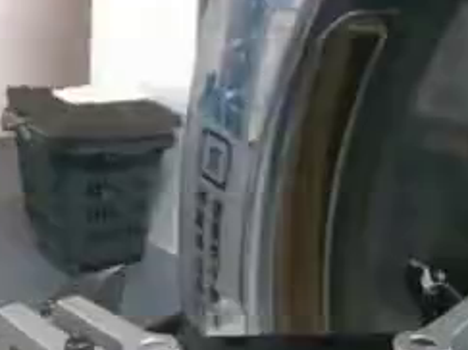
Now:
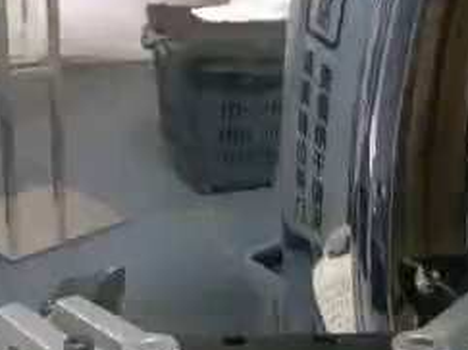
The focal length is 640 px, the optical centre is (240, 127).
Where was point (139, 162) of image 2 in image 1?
[4, 247]
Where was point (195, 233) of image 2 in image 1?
hidden
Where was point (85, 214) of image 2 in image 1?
out of view
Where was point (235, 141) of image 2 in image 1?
[105, 220]
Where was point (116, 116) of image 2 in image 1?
out of view
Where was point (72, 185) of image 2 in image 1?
out of view
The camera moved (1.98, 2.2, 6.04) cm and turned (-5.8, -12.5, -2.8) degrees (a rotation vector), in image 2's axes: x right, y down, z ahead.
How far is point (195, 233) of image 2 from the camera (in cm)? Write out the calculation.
Same point in image 1: hidden, so can't triangulate
Depth by eye: about 133.5 cm
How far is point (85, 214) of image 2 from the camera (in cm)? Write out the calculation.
Same point in image 1: out of view, so can't triangulate
Depth by eye: about 141.6 cm
